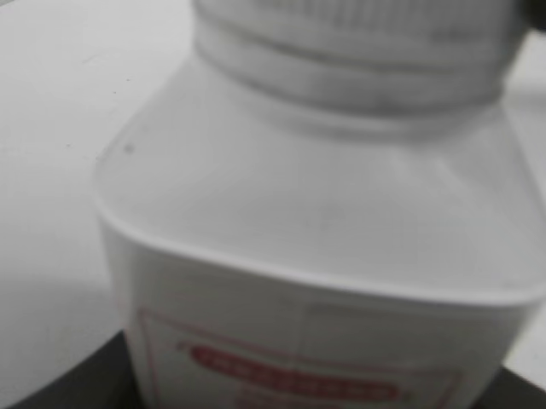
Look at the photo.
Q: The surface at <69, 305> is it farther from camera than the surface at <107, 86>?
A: no
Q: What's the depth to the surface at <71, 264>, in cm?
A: 15.3cm
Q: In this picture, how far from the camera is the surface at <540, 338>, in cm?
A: 13.9cm
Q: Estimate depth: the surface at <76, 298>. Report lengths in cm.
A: 14.2cm
